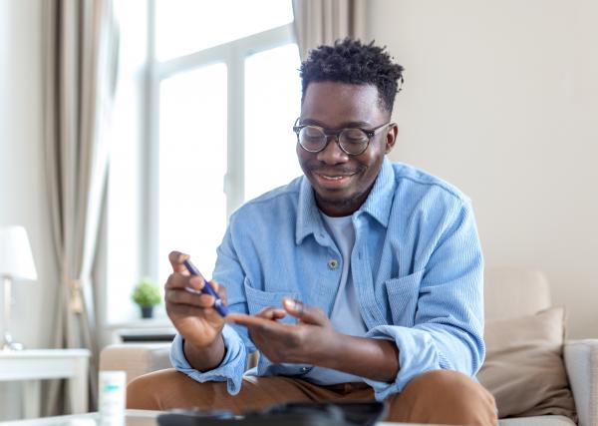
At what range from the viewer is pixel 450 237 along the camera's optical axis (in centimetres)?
174

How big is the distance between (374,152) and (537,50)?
1.34m

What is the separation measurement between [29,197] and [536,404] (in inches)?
118

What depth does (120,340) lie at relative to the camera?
13.0 ft

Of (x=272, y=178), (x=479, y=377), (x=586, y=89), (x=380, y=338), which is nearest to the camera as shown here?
(x=380, y=338)

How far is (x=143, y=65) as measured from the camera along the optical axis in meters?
4.64

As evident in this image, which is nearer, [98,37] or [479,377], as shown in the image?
[479,377]

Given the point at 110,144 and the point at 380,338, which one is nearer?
the point at 380,338

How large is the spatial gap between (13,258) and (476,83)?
2085 millimetres

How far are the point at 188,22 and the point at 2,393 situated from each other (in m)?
2.11

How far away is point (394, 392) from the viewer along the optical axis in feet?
4.88

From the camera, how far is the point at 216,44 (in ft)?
14.5

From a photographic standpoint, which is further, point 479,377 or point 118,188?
point 118,188

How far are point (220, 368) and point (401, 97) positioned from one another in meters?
1.85

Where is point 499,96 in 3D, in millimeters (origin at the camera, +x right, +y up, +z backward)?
(695, 404, -2994)

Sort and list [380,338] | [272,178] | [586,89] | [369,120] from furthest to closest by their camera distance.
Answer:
1. [272,178]
2. [586,89]
3. [369,120]
4. [380,338]

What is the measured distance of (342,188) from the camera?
1.82 m

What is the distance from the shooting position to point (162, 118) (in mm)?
4625

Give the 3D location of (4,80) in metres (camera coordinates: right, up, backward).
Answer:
(-1.47, 0.66, -4.30)

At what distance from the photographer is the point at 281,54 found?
4.14 meters

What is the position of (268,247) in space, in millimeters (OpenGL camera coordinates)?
(-67, -77, -1903)

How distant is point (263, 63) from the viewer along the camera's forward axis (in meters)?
4.21

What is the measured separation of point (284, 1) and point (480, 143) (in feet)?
5.15
